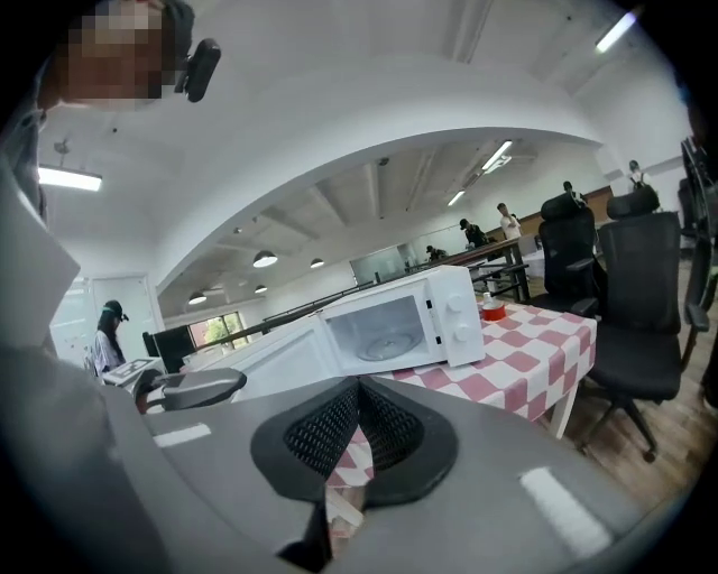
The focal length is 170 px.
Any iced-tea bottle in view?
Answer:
no
